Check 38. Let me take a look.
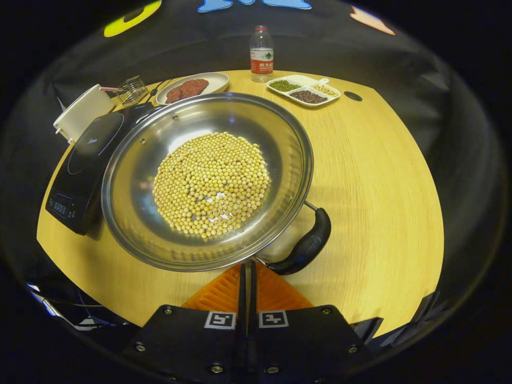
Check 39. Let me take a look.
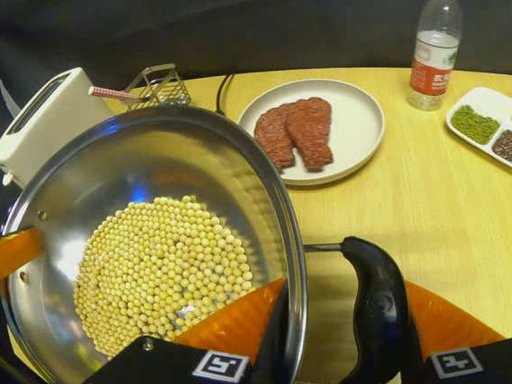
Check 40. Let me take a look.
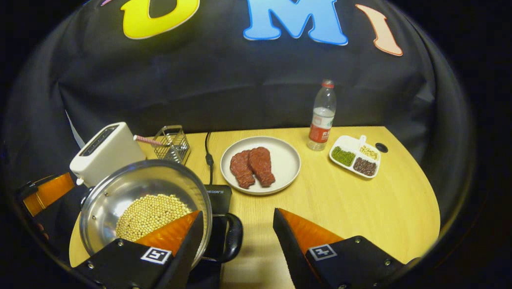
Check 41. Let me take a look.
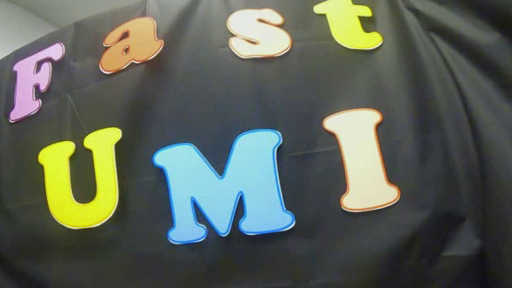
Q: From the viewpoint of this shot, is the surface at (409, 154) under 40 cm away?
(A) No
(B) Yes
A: A
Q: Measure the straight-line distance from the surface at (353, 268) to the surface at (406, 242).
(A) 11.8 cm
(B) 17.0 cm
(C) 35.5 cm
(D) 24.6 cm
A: B
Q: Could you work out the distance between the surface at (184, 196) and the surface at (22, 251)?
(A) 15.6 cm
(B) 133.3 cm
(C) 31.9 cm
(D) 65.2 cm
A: D
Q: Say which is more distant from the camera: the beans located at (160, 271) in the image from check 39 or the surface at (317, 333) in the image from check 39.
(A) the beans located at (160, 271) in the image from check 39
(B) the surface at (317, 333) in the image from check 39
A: B
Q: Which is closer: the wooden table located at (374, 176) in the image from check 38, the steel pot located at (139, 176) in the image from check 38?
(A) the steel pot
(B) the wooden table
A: A
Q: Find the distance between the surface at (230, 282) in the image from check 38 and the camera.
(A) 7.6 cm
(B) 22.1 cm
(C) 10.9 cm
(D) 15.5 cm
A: C
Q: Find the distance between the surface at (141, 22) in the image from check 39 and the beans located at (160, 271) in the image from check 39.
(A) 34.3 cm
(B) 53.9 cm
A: B
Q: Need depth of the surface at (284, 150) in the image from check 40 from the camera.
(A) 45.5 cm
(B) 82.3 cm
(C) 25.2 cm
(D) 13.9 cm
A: A
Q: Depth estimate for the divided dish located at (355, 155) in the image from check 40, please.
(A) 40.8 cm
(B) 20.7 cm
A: A
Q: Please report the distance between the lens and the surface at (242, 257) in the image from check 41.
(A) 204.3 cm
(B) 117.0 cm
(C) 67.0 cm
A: C
